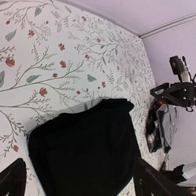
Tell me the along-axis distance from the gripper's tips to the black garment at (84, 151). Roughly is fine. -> 12 cm
